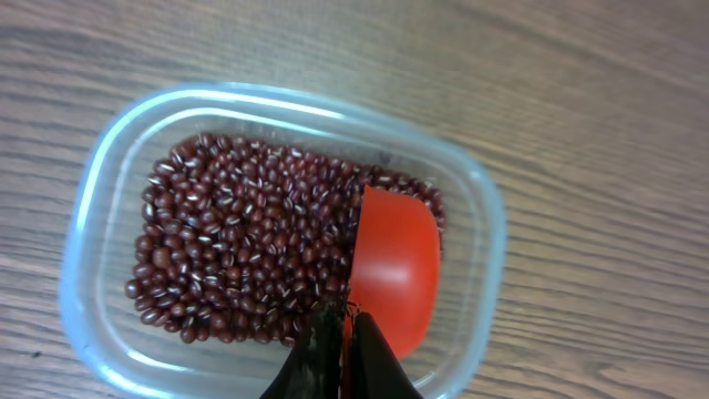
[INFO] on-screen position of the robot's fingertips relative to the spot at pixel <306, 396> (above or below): above
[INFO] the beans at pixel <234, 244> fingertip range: 0.084 metres
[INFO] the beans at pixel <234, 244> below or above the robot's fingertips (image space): above
